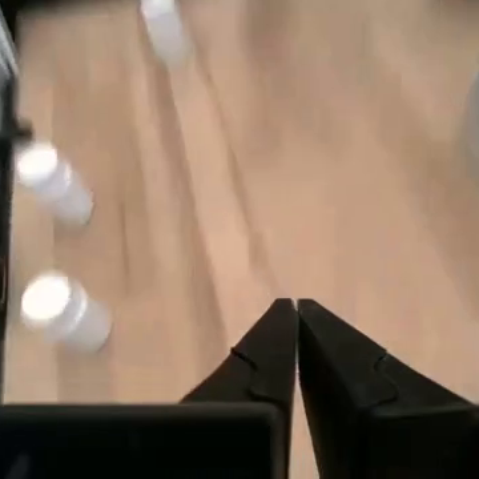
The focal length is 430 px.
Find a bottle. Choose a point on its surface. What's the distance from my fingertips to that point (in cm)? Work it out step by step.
Where the fingertips would meet: at (291, 314), depth ≈ 10.9 cm
Bottle: at (60, 312), depth ≈ 29.6 cm
Forward = object depth - fingertip depth = 29.6 - 10.9 = 18.7 cm
Right of the fingertips ≈ -14.1 cm
Down from the fingertips ≈ 3.0 cm
Straight-line distance = √(forward² + right² + down²) = √(18.7² + (-14.1)² + 3.0²) = 23.6 cm
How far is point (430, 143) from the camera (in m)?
0.400
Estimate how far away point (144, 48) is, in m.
0.506
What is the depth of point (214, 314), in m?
0.344
